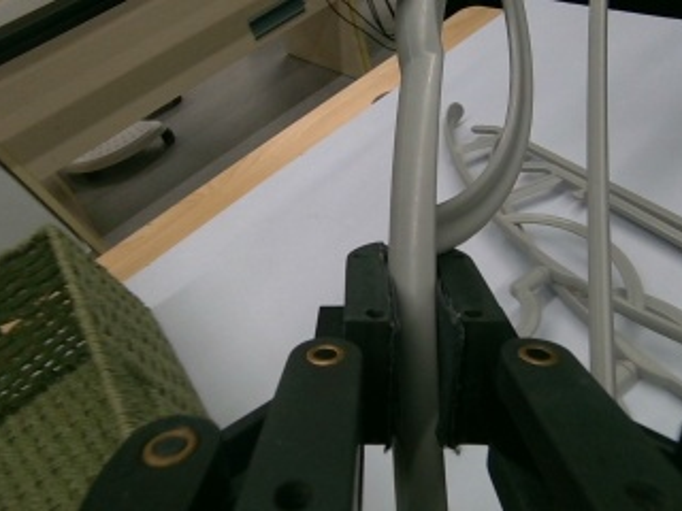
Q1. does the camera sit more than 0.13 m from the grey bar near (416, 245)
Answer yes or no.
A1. no

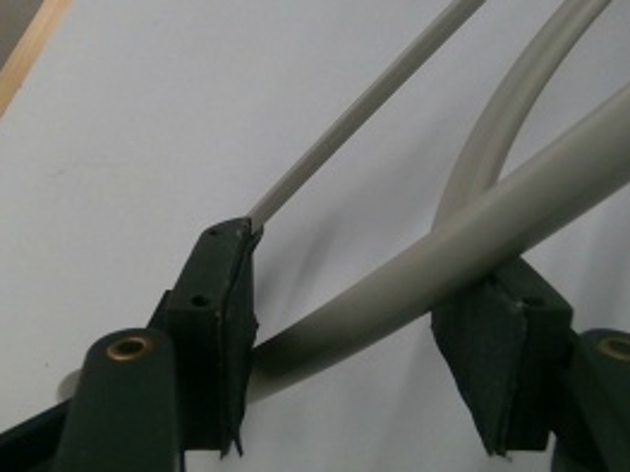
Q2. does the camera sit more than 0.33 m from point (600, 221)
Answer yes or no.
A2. no

